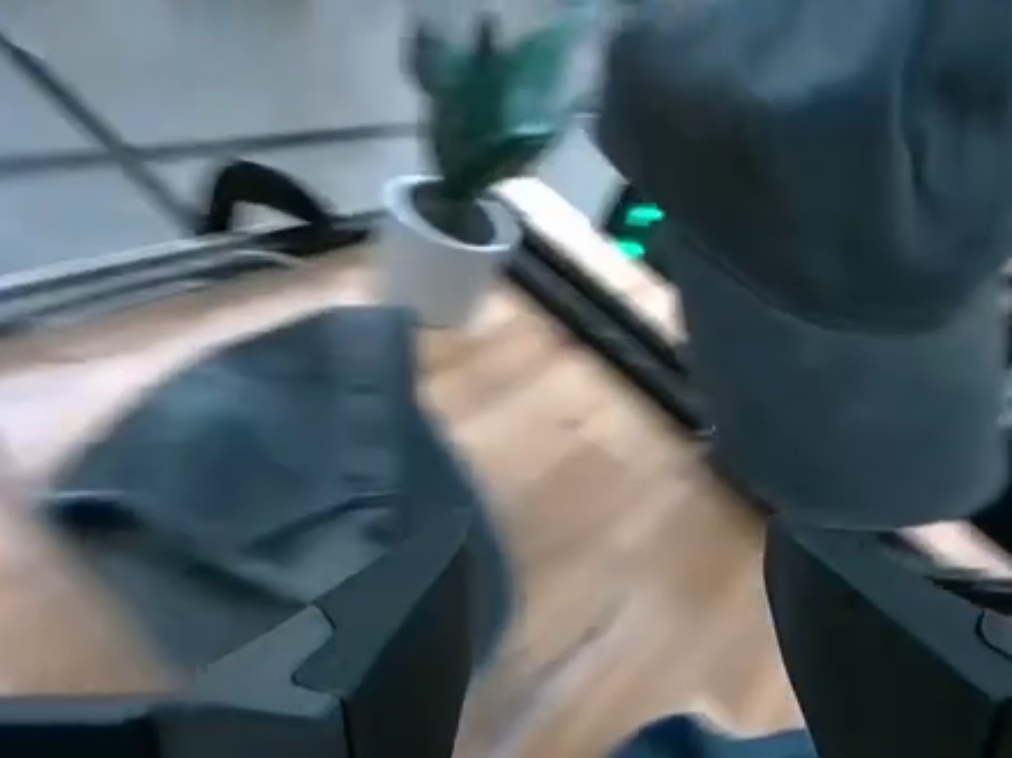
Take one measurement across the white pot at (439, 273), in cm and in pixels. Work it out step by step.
Physical size ≈ 9.1 cm
Edge pixels: (381, 234), (496, 275)
Apparent size = √((496 - 381)² + (275 - 234)²) = 122 px
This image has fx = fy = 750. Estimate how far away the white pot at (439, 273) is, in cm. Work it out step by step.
Distance from the camera = focal length × physical size / apparent size = 750 × 9.1 / 122 = 55.9 cm
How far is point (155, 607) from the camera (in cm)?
27.9
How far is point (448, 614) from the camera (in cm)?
8.4
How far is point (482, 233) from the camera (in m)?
0.578
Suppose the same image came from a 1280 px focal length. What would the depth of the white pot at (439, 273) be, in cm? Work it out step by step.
Distance from the camera = focal length × physical size / apparent size = 1280 × 9.1 / 122 = 95.5 cm
